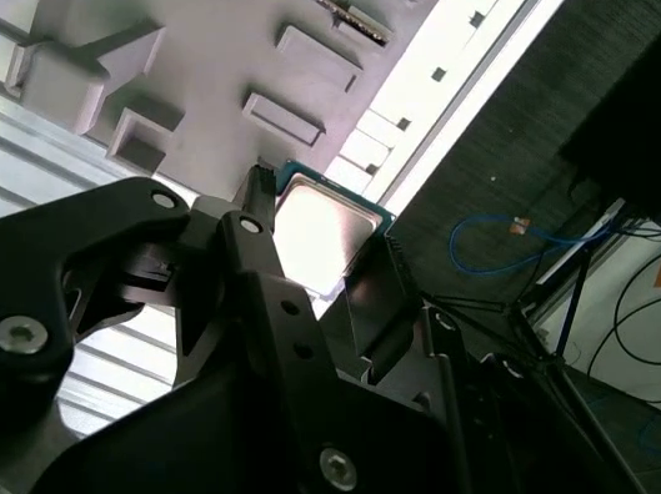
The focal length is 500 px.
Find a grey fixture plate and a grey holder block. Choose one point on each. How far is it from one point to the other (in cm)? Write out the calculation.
Grey fixture plate: pixel (226, 13), depth ≈ 31.2 cm
Grey holder block: pixel (299, 46), depth ≈ 31.3 cm
Difference across the image ≈ 5.1 cm
Depth difference = 31.3 - 31.2 = 0.1 cm
Distance = √(difference across the image² + depth difference²) = √(5.1² + 0.1²) = 5.1 cm
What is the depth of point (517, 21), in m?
0.319
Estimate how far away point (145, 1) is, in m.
0.309
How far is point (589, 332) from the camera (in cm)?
134.9
